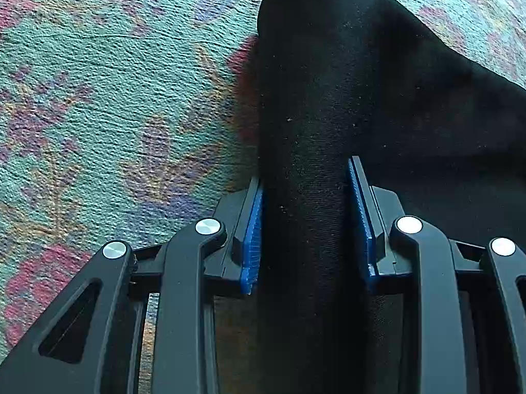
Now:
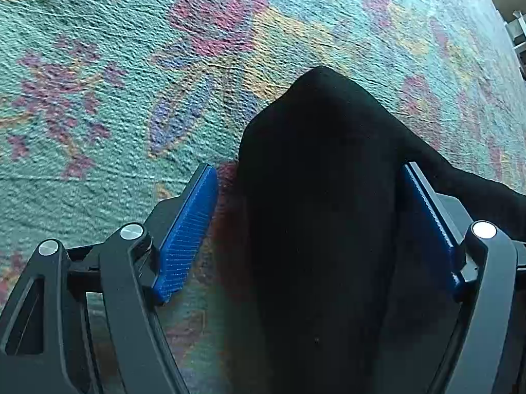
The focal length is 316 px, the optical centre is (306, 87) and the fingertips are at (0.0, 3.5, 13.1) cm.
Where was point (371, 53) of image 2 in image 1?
out of view
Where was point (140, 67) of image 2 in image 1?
out of view
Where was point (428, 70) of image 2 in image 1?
[450, 7]
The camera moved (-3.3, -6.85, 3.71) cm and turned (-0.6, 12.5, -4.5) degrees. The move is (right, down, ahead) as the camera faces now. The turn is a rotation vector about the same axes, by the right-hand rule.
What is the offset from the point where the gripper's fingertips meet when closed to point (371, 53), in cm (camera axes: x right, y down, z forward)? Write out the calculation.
Match in image 1: out of view, so can't triangulate
Estimated depth ~ 25.7 cm
Right of the camera = (x - centre x) * depth / focal length = (371 - 306) * 25.7 / 316 = 5.3 cm
Down from the camera = (y - centre y) * depth / focal length = (53 - 87) * 25.7 / 316 = -2.8 cm
From the fingertips = (right, down, depth) - fingertips = (5.3, -2.8, 25.7) - (0.0, 3.5, 13.1) = (5.3, -6.3, 12.6) cm
Between the fingers? no
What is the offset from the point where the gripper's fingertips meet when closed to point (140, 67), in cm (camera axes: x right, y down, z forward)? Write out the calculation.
Match in image 1: out of view, so can't triangulate
Estimated depth ~ 12.3 cm
Right of the camera ~ -7.2 cm
Down from the camera ~ -0.8 cm
From the fingertips = (right, down, depth) - fingertips = (-7.2, -0.8, 12.3) - (0.0, 3.5, 13.1) = (-7.2, -4.3, -0.8) cm
Between the fingers? no
